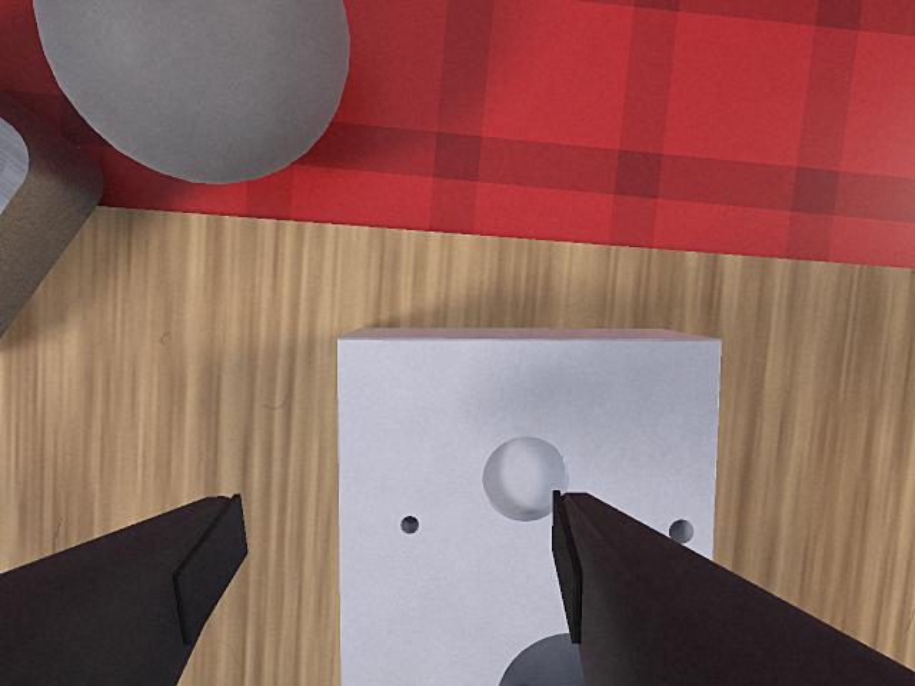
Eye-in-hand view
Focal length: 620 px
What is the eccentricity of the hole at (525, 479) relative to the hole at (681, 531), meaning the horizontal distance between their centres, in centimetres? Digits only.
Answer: 4.0
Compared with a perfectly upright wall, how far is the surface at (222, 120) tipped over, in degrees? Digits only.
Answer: 40
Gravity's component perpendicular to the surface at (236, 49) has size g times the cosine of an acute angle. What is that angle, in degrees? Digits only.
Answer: 37
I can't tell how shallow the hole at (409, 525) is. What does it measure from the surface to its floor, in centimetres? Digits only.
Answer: 0.7
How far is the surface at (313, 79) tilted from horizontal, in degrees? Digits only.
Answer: 66
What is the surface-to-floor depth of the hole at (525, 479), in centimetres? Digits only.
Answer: 0.4
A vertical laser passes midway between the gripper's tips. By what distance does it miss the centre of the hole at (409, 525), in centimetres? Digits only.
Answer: 1.8
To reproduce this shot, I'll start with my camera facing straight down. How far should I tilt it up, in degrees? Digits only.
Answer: 5
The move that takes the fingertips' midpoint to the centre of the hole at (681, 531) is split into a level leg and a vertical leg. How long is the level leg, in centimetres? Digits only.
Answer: 6.8
